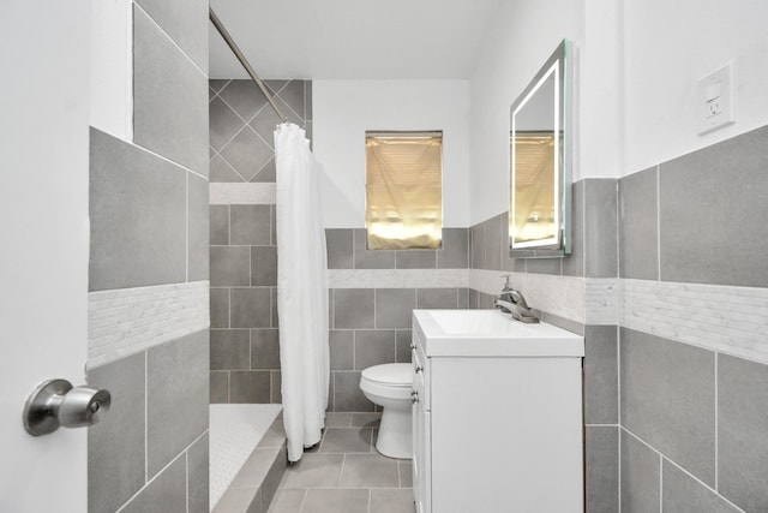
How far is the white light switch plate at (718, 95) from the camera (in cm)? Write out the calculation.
Edges: (731, 63), (700, 135)
Actual size ≈ 16.9 cm
Size in the image = √((731 - 700)² + (135 - 63)²) = 78 px
Focal length ≈ 390 px
Distance from the camera = focal length · actual size / size in the image = 390 · 16.9 / 78 = 84.5 cm
